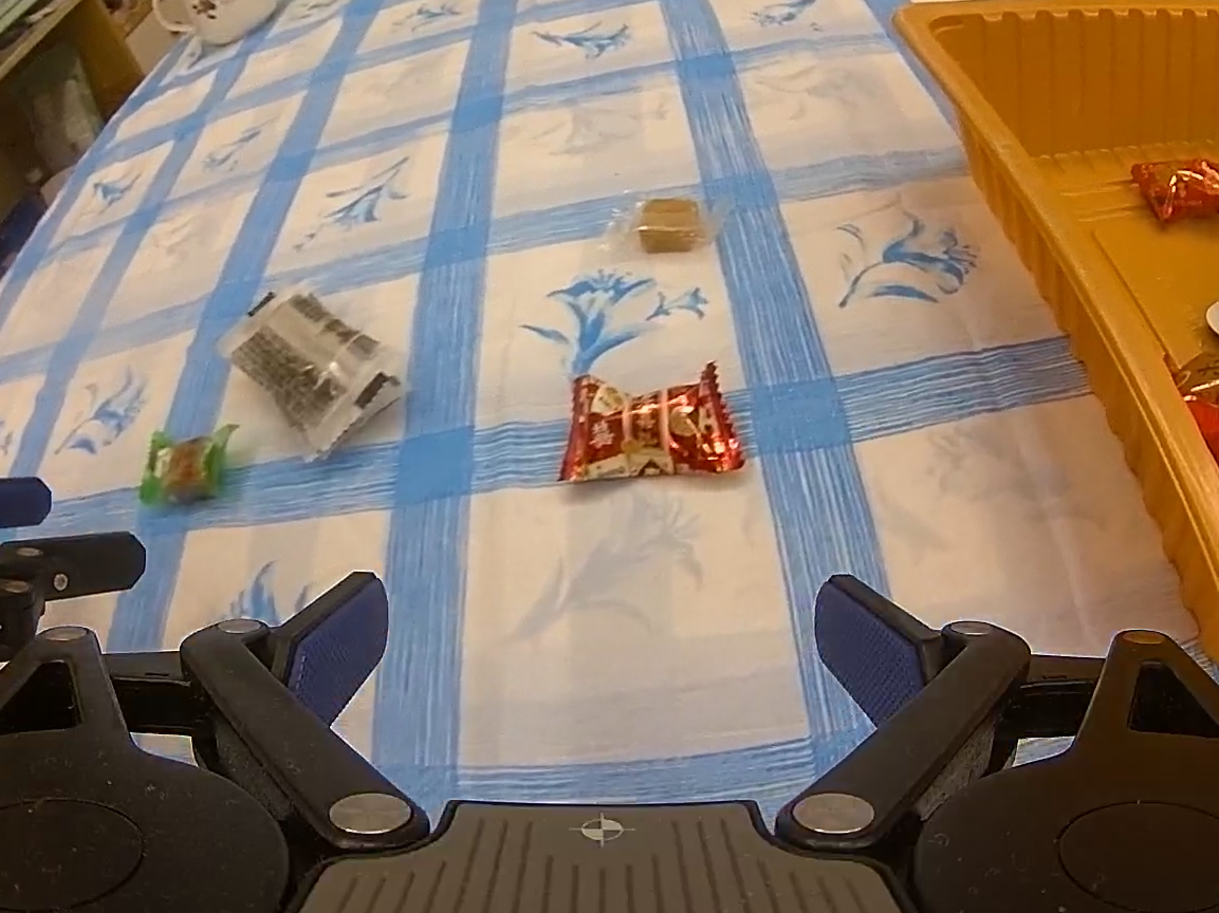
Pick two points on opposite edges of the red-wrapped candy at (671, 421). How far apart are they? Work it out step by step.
Real size: about 5.0 cm
Opposite edges: (568, 429), (732, 417)
Size in pixels = sqrt((732 - 568)^2 + (429 - 417)^2) = 164 px
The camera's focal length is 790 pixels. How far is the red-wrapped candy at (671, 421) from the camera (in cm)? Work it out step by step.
Distance from the camera = focal length * real size / size in pixels = 790 * 5.0 / 164 = 24.1 cm
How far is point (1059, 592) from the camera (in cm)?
18.7
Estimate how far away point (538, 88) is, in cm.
40.5
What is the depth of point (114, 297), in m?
0.388
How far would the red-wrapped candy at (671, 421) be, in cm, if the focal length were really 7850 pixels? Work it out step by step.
Distance from the camera = focal length * real size / size in pixels = 7850 * 5.0 / 164 = 239.3 cm
